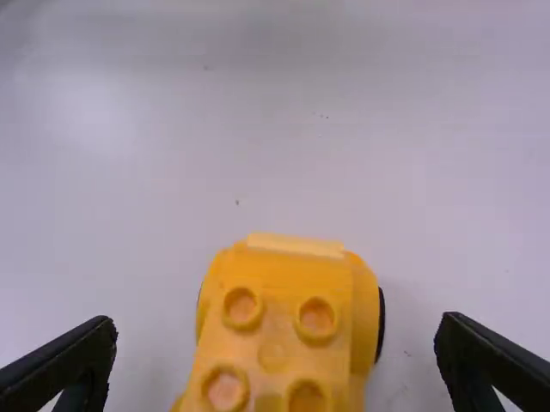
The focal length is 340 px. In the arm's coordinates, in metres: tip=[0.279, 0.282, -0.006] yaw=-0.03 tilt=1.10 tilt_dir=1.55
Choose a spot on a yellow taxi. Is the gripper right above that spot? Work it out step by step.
Yellow taxi: pixel (280, 296)
Going straight down, the gripper lands at: (278, 333)
Error right in the picture ~ 0.001 m
Error up in the picture ~ 0.003 m
Picture right, in the arm's axes = (cos(yaw), sin(yaw)) = (cos(-0.03), sin(-0.03)) = (1.000, -0.030)
Picture up, in the arm's axes = (-sin(yaw), cos(yaw)) = (0.030, 1.000)
Move = error right * picture right + error up * picture up = 0.001 * (1.000, -0.030) + 0.003 * (0.030, 1.000) = (0.001, 0.003) m
Target = tip + move = (0.279, 0.282) + (0.001, 0.003) = (0.280, 0.285) m
Distance to move = sqrt(0.001**2 + 0.003**2) = 0.003 m
Lined up (within 0.02 m)? 0.003 < 0.02, so yes
